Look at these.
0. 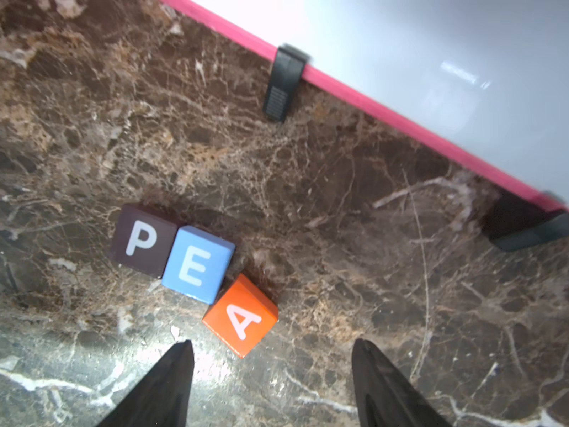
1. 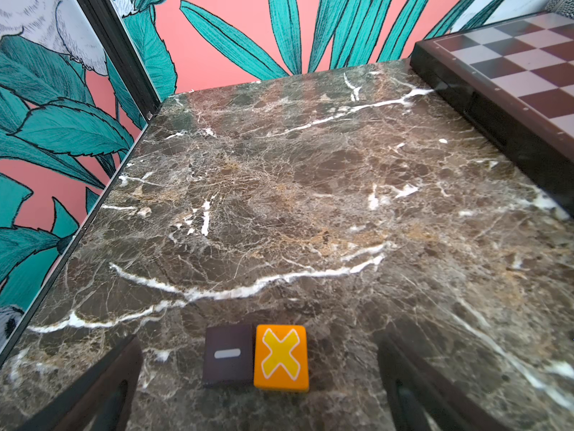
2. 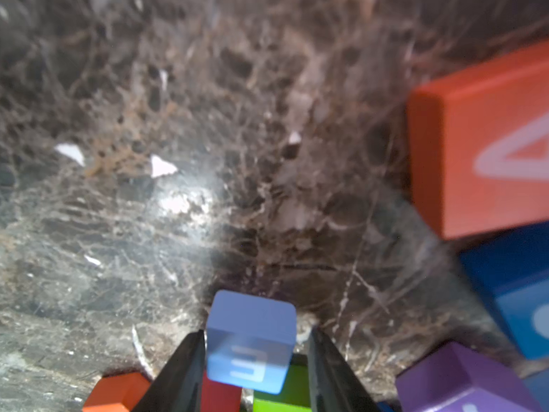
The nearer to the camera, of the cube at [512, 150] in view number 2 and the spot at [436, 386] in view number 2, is the cube at [512, 150] in view number 2.
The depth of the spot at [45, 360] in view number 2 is 12.4 cm.
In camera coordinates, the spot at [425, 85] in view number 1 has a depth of 30.3 cm.
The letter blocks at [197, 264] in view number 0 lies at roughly 12.2 cm from the camera.
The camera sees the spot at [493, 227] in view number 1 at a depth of 18.9 cm.
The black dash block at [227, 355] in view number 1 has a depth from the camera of 13.8 cm.
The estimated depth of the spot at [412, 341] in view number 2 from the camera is 9.4 cm.
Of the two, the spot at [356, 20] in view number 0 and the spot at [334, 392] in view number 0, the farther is the spot at [334, 392] in view number 0.
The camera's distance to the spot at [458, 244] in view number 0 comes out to 14.7 cm.
